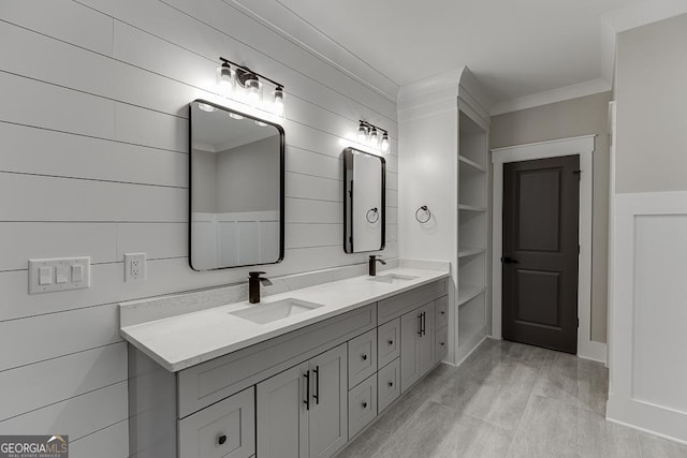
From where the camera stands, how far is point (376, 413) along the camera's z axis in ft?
6.69

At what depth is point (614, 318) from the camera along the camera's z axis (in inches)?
84.3

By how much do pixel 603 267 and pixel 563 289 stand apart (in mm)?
396

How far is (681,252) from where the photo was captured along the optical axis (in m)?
1.95

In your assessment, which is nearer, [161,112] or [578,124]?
[161,112]

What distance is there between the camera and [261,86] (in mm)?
1960

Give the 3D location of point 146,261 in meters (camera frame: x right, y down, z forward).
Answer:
(-0.89, 0.15, 1.47)

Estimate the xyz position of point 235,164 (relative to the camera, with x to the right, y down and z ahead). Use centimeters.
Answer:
(-61, -37, 184)

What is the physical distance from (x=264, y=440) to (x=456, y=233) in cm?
224

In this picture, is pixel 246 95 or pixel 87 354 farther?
pixel 246 95

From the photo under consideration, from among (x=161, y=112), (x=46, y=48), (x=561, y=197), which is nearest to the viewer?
(x=46, y=48)

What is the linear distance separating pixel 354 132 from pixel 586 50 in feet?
6.19

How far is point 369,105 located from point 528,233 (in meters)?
2.13

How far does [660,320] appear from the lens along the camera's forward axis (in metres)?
2.00

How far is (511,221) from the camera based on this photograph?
3.51 metres

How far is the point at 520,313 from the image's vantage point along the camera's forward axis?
349cm

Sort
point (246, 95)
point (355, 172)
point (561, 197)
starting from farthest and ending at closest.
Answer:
1. point (561, 197)
2. point (355, 172)
3. point (246, 95)

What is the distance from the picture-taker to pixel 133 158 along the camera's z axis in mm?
1431

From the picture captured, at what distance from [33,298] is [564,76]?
3936 millimetres

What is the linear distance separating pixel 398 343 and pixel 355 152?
4.98 feet

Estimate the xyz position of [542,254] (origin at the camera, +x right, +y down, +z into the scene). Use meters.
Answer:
(2.05, 0.27, 3.34)

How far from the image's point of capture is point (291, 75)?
2.16m

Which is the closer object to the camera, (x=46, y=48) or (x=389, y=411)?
(x=46, y=48)
